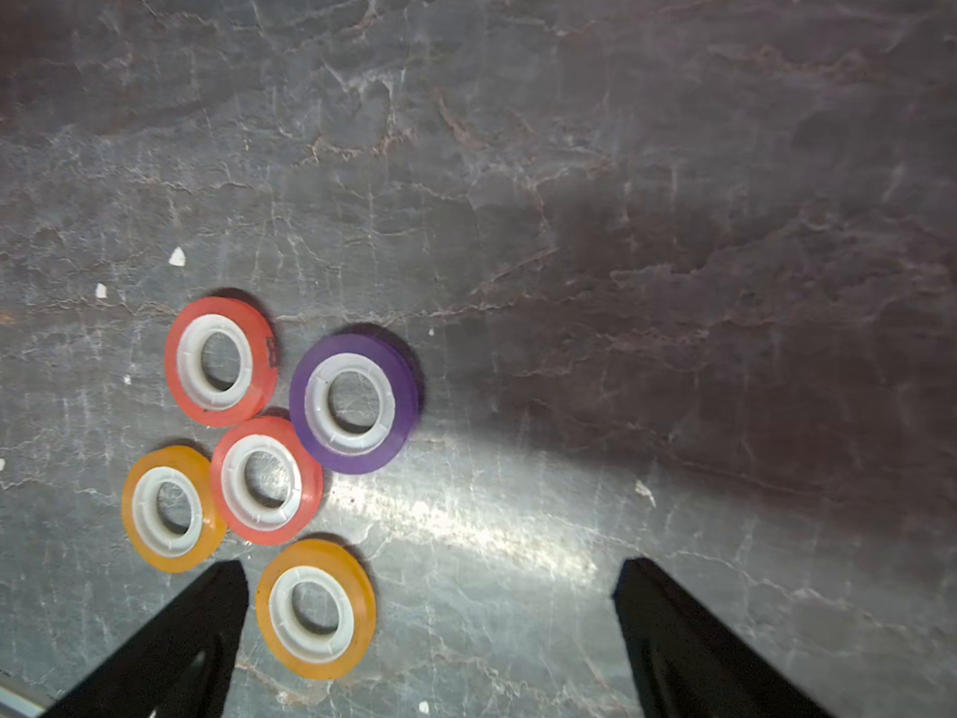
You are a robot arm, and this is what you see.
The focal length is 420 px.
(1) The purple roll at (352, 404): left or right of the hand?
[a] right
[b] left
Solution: [b] left
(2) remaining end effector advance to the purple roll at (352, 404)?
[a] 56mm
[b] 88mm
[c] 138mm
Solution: [b] 88mm
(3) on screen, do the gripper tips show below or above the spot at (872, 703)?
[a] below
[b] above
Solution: [b] above
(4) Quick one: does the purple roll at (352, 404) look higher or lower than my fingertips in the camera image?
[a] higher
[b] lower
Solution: [a] higher
